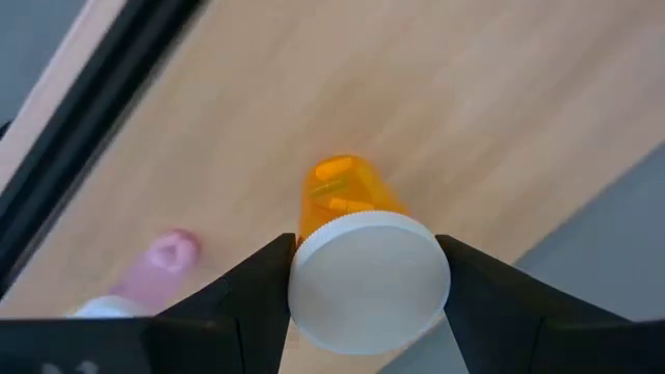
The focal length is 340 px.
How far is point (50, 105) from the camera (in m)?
0.175
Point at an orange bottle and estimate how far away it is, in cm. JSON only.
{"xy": [345, 188], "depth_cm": 14.2}
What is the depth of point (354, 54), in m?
0.144
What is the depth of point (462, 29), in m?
0.142
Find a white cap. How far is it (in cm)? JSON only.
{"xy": [370, 279], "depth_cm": 9.0}
